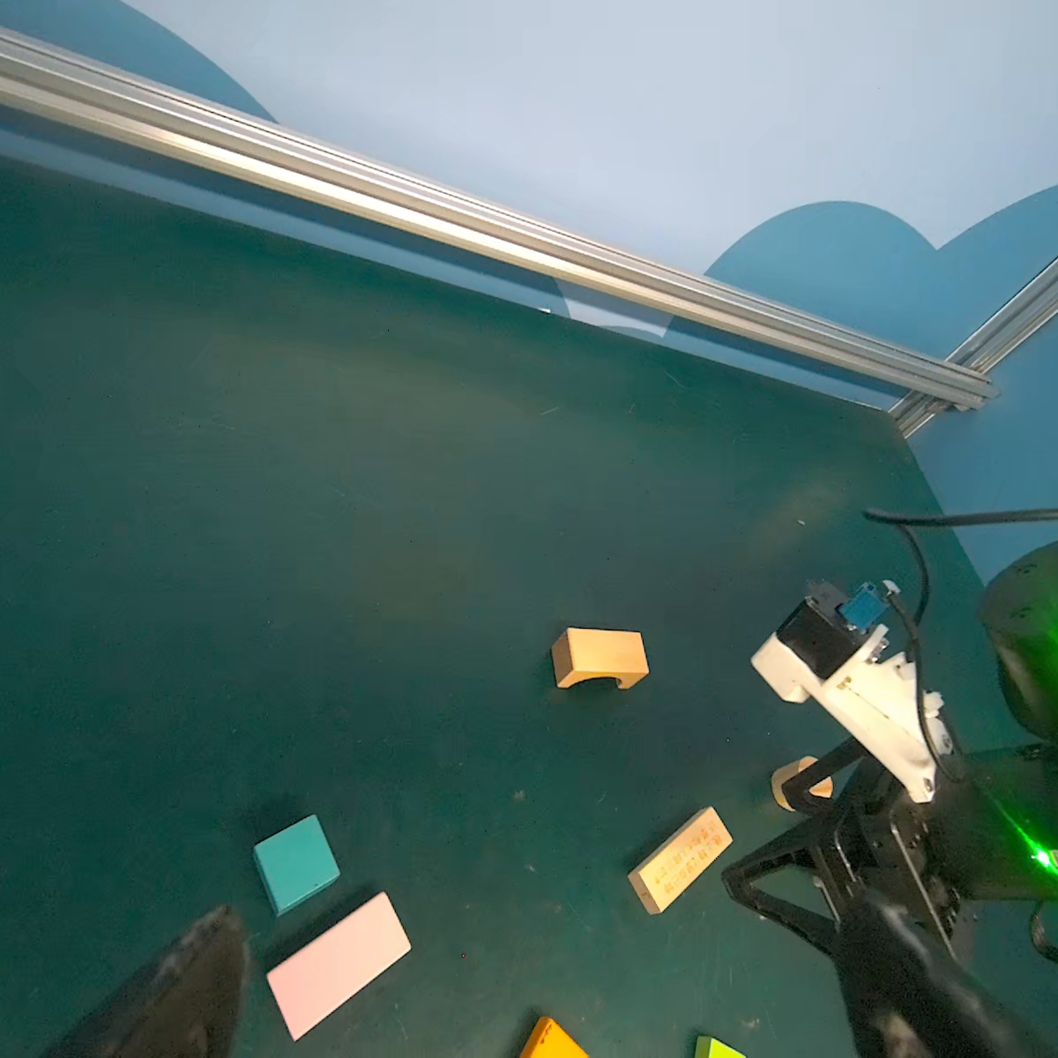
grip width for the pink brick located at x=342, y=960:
1.2 inches
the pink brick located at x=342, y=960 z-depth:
11.0 inches
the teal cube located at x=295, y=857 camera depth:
11.0 inches
